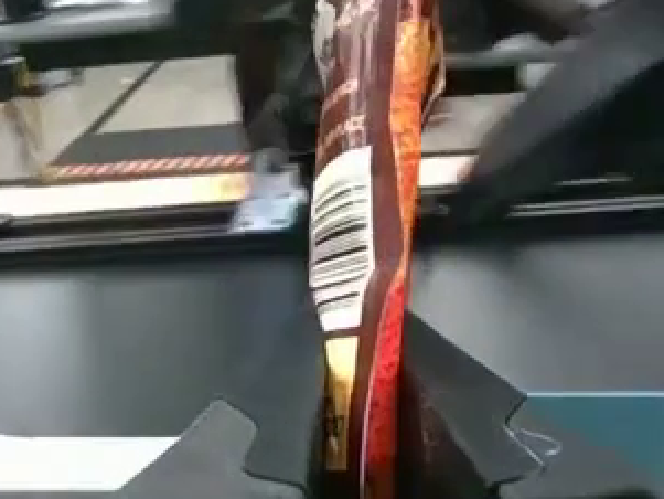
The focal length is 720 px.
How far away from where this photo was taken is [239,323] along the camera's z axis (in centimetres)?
54.4

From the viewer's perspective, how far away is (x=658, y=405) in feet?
1.074

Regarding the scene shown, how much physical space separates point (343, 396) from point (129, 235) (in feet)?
1.985

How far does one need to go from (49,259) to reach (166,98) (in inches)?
127.09

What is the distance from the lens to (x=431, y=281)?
57.0 centimetres

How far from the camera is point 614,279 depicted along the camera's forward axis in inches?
21.78

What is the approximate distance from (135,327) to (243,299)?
0.087m

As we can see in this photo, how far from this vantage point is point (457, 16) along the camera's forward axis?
0.637 feet

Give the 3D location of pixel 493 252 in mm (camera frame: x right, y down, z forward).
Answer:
(131, 2, 598)

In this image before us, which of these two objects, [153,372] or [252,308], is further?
[252,308]

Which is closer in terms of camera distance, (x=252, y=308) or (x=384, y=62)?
(x=384, y=62)

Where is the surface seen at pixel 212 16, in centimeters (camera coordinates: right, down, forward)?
(-2.3, -4.5, 13.6)

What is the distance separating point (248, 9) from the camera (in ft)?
0.496

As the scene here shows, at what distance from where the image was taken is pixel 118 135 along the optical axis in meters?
3.361

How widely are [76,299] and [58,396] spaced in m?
0.124

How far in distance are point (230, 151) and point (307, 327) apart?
304.0 centimetres

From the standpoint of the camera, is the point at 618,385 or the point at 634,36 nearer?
the point at 634,36

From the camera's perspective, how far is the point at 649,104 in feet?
0.490

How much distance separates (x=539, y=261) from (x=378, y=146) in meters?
0.514

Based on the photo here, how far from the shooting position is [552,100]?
5.11 inches

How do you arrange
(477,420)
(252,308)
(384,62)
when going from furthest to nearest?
(252,308)
(384,62)
(477,420)

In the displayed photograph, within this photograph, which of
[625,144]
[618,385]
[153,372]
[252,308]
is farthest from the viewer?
[252,308]

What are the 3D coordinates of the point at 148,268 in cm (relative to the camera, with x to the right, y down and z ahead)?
(-16.3, 1.6, 62.5)
